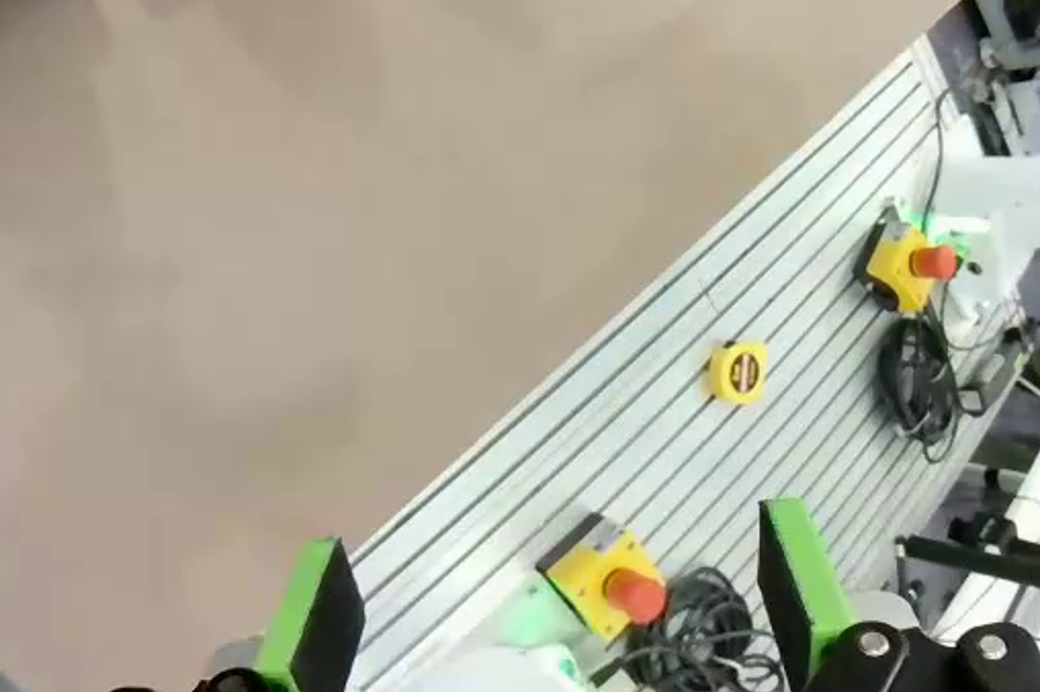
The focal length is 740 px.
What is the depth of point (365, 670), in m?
0.555
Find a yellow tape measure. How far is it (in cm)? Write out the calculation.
Position in the image: (735, 375)
Endpoints: (737, 342), (737, 402)
Apparent size = 402 − 342 = 60 px
Physical size ≈ 5.7 cm
Distance from the camera = focal length × physical size ÷ apparent size = 740 × 5.7 ÷ 60 = 70.3 cm
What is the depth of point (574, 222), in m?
0.465
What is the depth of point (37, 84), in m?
0.305
